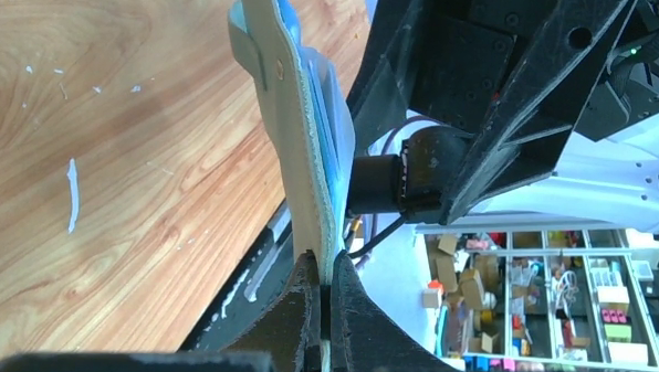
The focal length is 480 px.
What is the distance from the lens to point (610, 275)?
478.2 centimetres

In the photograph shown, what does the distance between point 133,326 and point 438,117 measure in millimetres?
189

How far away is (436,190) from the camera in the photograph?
0.444m

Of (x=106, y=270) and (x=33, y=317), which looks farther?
(x=106, y=270)

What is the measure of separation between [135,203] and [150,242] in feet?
0.077

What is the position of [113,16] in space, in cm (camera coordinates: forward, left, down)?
(24.9, 11.1, -8.7)

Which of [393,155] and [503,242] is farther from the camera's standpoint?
[503,242]

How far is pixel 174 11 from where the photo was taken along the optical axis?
0.963 ft

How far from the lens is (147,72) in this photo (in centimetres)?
26.8

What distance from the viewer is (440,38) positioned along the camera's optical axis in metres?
0.215

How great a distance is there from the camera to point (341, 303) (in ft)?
0.331

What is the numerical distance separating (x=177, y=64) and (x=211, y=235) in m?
0.109

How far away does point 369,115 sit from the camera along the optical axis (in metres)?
0.199

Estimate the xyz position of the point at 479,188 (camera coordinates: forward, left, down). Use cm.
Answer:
(18.6, -5.8, 0.1)

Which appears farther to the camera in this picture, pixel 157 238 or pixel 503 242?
pixel 503 242

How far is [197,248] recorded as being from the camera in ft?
0.978

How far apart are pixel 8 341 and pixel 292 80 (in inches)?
6.06
